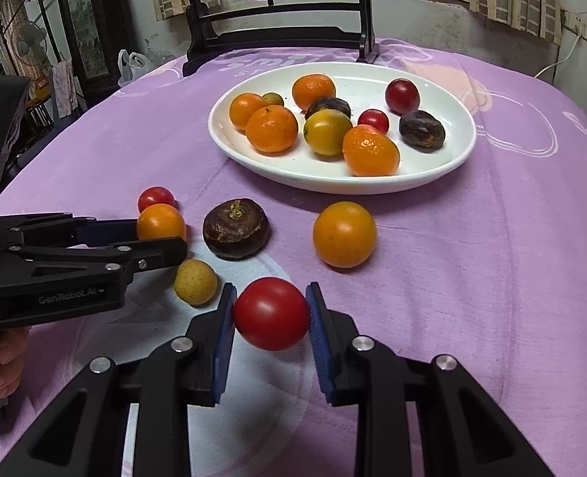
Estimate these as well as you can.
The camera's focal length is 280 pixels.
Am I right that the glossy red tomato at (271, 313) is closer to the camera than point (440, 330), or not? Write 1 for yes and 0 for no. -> 1
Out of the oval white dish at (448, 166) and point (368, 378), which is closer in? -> Point (368, 378).
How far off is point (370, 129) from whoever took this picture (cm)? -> Point (370, 129) sits about 18.0 cm away.
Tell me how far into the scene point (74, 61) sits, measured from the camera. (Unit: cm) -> The depth is 112.4 cm.
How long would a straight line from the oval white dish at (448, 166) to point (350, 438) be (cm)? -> Roughly 16.8 cm.
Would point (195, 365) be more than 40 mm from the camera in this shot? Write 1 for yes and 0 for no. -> 1
